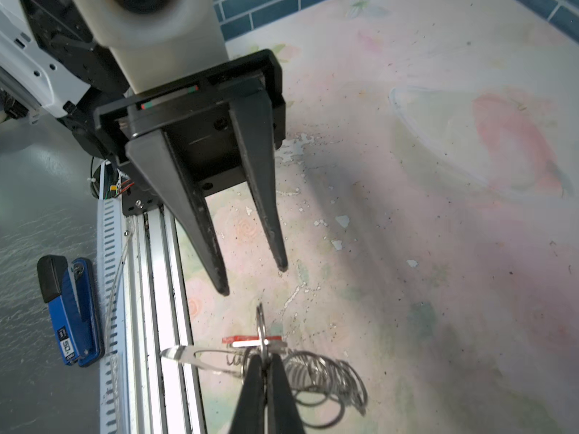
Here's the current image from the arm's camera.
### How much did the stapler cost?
The photo can't show what the stapler cost, so I can't tell.

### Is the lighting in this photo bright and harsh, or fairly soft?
Fairly soft

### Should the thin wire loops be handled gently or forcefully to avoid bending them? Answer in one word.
Gently

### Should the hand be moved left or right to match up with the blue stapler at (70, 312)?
left

